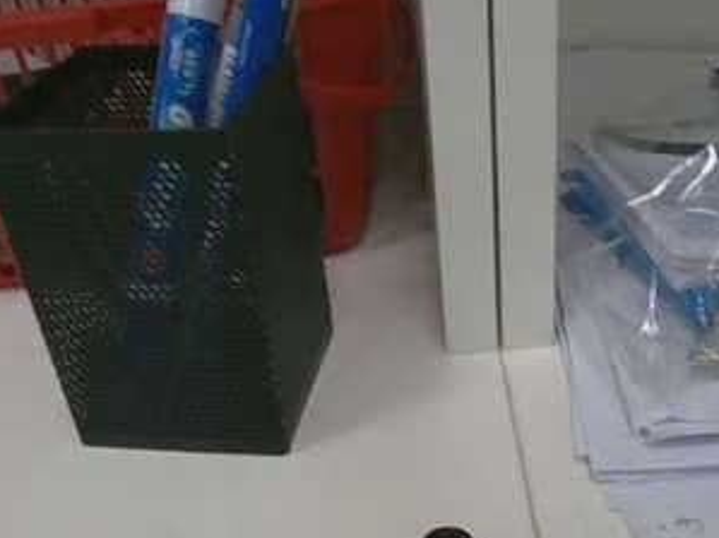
Say the depth of the surface at (x=393, y=118). Round it. Use a full sentence.
The photo places the surface at (x=393, y=118) at a depth of 49 centimeters.
Need depth of the surface at (x=717, y=164) from the camera. Round it. Use a full sentence.
From the lens, the surface at (x=717, y=164) is about 33 centimeters away.
I need the actual distance from the surface at (x=104, y=347) to the surface at (x=443, y=51), not the on-screen one. Round it. Use a full sentence.
As the crow flies, the surface at (x=104, y=347) to the surface at (x=443, y=51) is 13 centimeters.
Which is closer: the surface at (x=621, y=176), the surface at (x=104, y=347)? Use a full sentence.
Comparing the surface at (x=621, y=176) and the surface at (x=104, y=347), the smaller distance from the camera belongs to the surface at (x=104, y=347).
Looking at this photo, what's the depth of the surface at (x=561, y=476)? Round it. Use a full sentence.
The distance between the lens and the surface at (x=561, y=476) is 28 centimeters.
